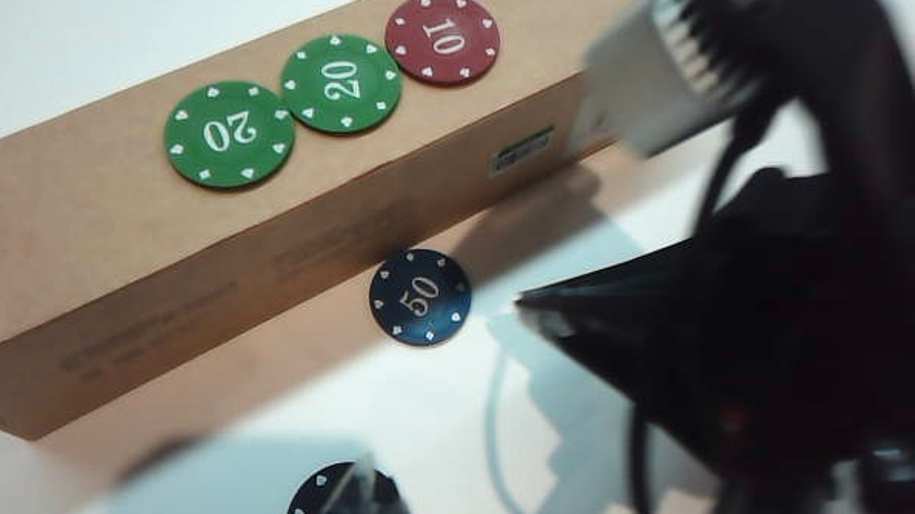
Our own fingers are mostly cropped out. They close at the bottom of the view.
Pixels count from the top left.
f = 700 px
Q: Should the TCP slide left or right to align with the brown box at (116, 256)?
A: Left, judging by the image.
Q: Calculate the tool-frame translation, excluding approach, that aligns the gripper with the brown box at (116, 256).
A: Move 8.2 cm to the left and 2.3 cm down.
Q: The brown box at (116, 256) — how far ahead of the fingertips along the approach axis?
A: I'd say 10.3 cm.
